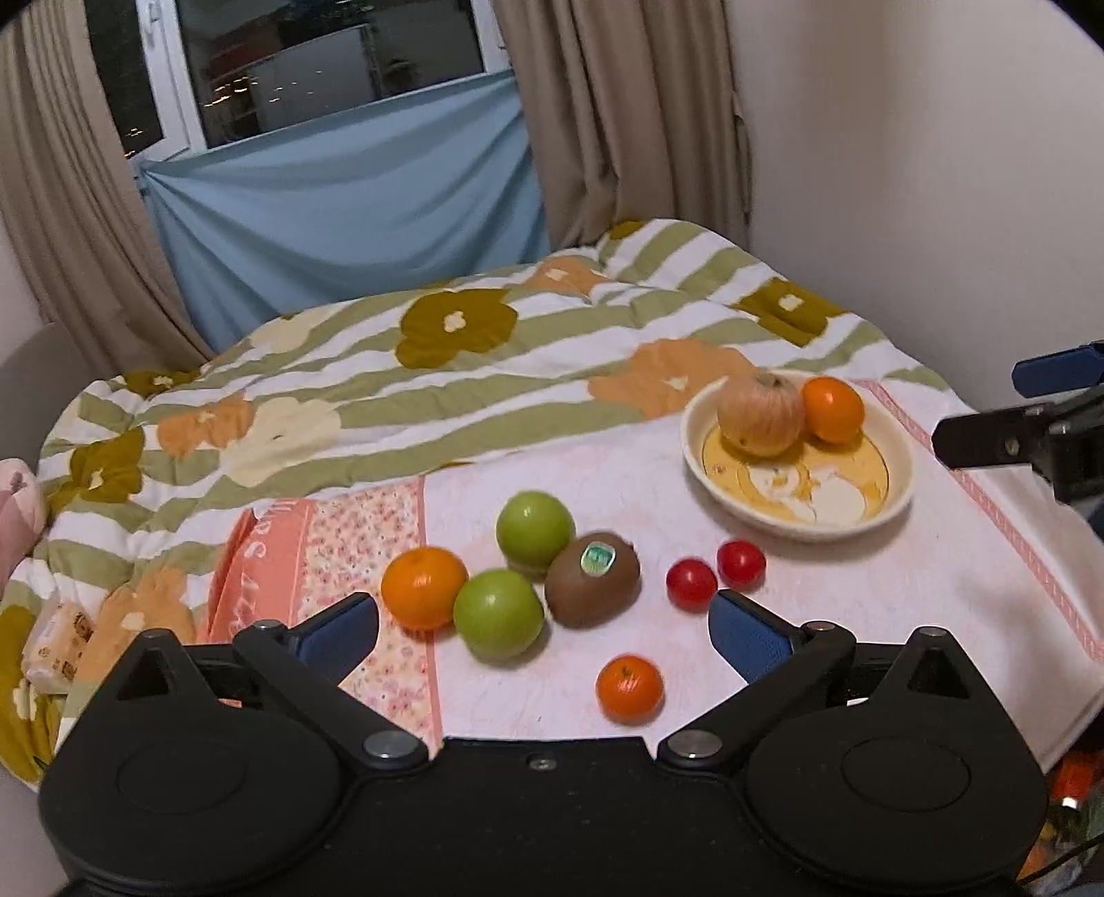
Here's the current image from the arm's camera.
1. Would you say the green fruit at (x=496, y=611) is wider than 20 mm? Answer yes or no.
yes
2. Seen from the wrist camera, is moving the red fruit at (x=691, y=584) toward the green fruit at (x=496, y=611) a move to the right or to the left?
left
3. If the red fruit at (x=691, y=584) marks the destination, how far should the kiwi at (x=592, y=580) travel left/right, up/down and forward/back as the camera sees it? (in millimeters)
61 to the right; 4 down; 1 back
